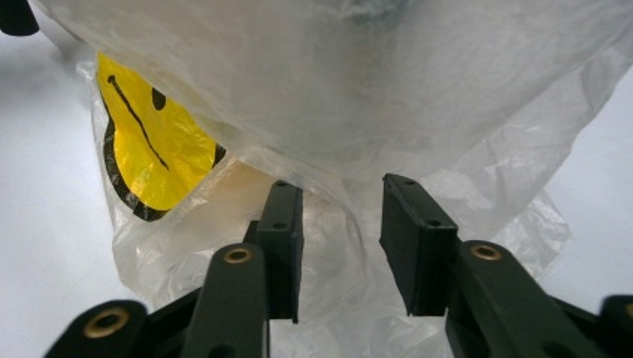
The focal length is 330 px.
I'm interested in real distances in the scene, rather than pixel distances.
pixel x=544, y=334 ↔ pixel x=566, y=152 distance: 19.3 centimetres
3D dist pixel x=72, y=270 to pixel x=350, y=240: 14.6 centimetres
pixel x=457, y=167 farther than pixel x=350, y=240 by: 3.2 centimetres
pixel x=72, y=270 vs pixel x=497, y=148 closest: pixel x=72, y=270
sensor-to-pixel x=544, y=334 distance: 4.8 centimetres
camera depth of pixel x=78, y=217: 18.9 centimetres
depth of pixel x=566, y=152: 19.5 centimetres
